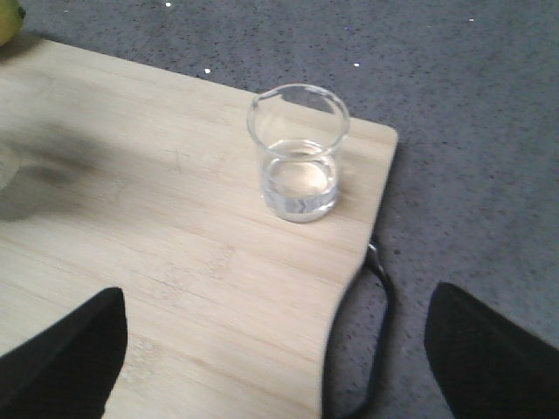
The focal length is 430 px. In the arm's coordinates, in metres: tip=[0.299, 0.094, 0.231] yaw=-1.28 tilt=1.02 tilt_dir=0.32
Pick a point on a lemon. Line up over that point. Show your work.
Lemon: pixel (12, 13)
Going straight down, the gripper lands at: (295, 397)
Error right in the picture ≈ -0.197 m
Error up in the picture ≈ 0.260 m
Picture right, in the arm's axes = (cos(yaw), sin(yaw)) = (cos(-1.28), sin(-1.28)) = (0.287, -0.958)
Picture up, in the arm's axes = (-sin(yaw), cos(yaw)) = (0.958, 0.287)
Move = error right · picture right + error up · picture up = -0.197 · (0.287, -0.958) + 0.260 · (0.958, 0.287) = (0.193, 0.263) m
Target = tip + move = (0.299, 0.094) + (0.193, 0.263) = (0.492, 0.357) m
Length of the move = √(0.193² + 0.263²) = 0.326 m
Already lined up (within 0.02 m)? 0.326 ≥ 0.02, so no
